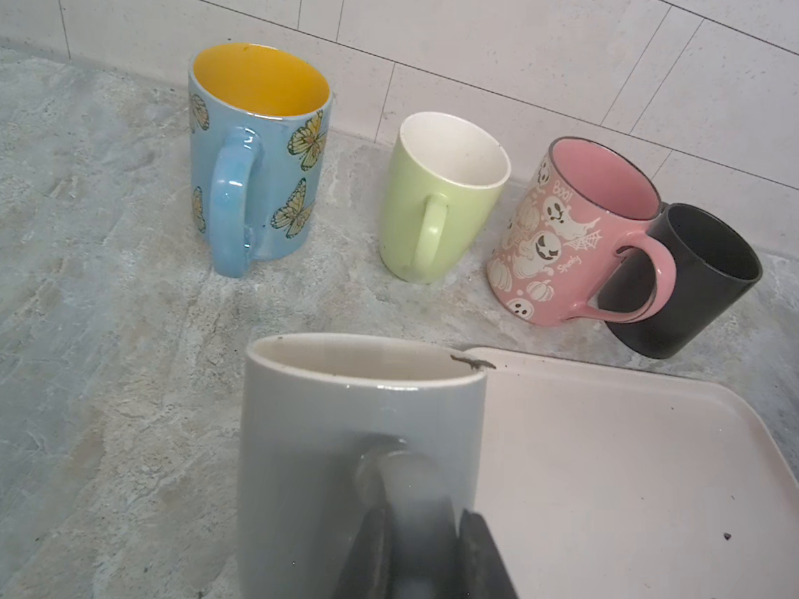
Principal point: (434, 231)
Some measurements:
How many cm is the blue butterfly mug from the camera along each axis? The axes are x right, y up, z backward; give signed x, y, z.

-9.8, 7.1, -26.0

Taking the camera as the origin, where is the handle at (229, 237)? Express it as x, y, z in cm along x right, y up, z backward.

-10.2, 1.3, -25.9

